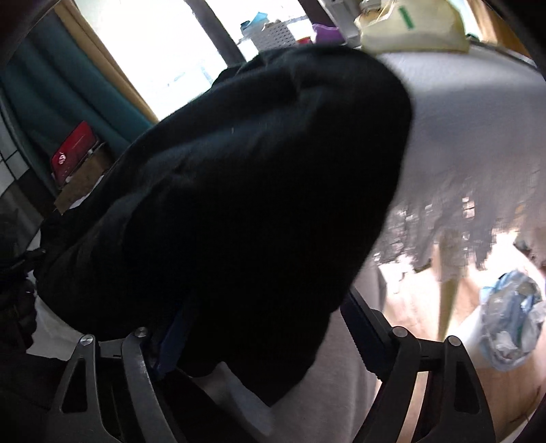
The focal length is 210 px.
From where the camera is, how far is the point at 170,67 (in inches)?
51.11

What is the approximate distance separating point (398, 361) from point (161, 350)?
0.08m

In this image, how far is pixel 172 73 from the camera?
1348 mm

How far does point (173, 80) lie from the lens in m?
1.41

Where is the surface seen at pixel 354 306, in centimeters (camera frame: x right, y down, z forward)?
(3.5, 3.1, 8.0)

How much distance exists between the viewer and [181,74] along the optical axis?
138.7cm

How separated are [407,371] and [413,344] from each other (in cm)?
1.4

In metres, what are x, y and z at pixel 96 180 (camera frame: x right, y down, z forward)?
(-0.600, -0.180, 0.516)

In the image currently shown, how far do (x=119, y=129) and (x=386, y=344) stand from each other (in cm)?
84.4

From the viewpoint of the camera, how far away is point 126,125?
20.51 inches

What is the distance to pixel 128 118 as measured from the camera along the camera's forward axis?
50.0 centimetres

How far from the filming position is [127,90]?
1.376 ft

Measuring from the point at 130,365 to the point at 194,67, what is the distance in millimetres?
2135

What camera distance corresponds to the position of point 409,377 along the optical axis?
0.132 feet

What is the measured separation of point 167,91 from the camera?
145.9 cm

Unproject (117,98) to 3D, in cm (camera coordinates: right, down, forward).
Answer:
(-48.4, -42.5, 42.2)
